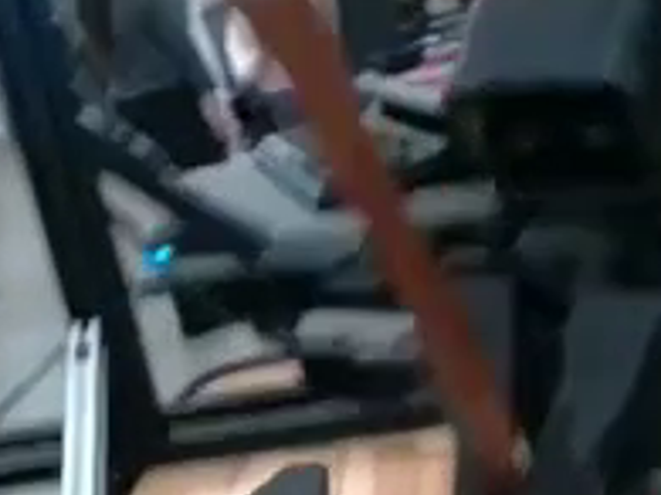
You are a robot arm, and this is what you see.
nearer to lens (pixel 571,103 / pixel 18,367): pixel 571,103
pixel 384,113 range from camera: 53.2 inches
range to pixel 449,140: 44.1 inches
range to pixel 123,147: 27.1 inches
lens-to-pixel 286,459 distance: 28.1 inches
distance between pixel 384,113 and pixel 571,103: 43.4 inches
